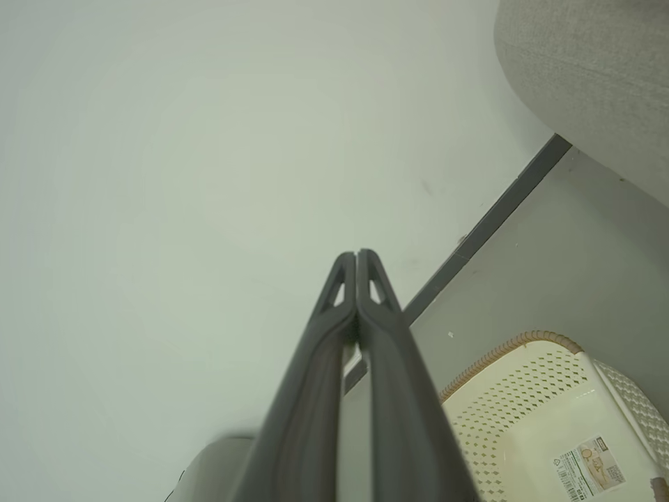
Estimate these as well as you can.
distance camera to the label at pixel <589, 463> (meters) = 0.41
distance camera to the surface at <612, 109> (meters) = 0.21
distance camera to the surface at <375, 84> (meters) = 0.50
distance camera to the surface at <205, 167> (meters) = 0.57
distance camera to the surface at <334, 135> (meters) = 0.55
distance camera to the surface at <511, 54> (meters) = 0.32
